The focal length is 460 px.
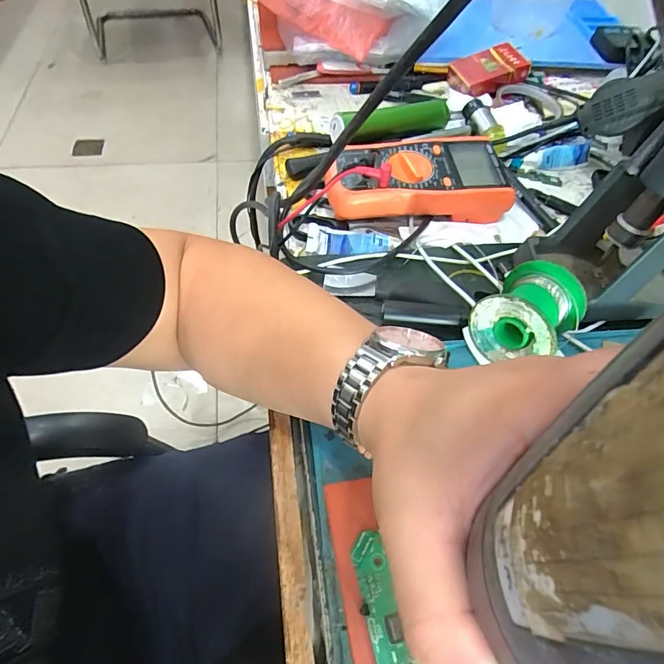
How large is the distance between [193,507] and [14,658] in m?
0.206

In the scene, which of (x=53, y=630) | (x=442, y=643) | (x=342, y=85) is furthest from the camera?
(x=342, y=85)

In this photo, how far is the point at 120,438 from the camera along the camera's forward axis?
1.557 feet

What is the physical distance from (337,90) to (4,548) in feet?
2.055

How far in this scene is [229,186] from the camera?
193.5 centimetres

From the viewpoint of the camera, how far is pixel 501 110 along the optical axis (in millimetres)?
567

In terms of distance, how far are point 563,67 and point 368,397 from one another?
70.6 cm

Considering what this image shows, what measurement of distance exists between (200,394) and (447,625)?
1.155 metres

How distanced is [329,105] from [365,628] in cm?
59.2

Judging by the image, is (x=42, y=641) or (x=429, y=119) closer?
(x=42, y=641)

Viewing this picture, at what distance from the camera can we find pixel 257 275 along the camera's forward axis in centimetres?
31.9

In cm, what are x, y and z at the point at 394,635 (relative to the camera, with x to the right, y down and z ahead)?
(3.3, 16.2, 24.2)

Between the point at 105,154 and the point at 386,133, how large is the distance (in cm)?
190.8

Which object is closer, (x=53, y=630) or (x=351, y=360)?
(x=351, y=360)

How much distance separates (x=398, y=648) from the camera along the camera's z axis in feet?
0.785

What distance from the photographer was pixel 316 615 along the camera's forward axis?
0.934 ft

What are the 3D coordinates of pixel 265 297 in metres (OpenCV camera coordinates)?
(-0.043, -0.023, 0.298)

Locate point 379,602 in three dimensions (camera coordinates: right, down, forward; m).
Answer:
(0.026, 0.149, 0.251)

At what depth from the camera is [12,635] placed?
240 mm

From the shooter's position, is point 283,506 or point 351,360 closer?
point 351,360

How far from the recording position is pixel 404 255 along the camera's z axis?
424mm

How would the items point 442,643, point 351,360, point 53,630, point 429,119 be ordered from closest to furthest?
1. point 442,643
2. point 351,360
3. point 53,630
4. point 429,119

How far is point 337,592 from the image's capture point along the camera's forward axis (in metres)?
0.260
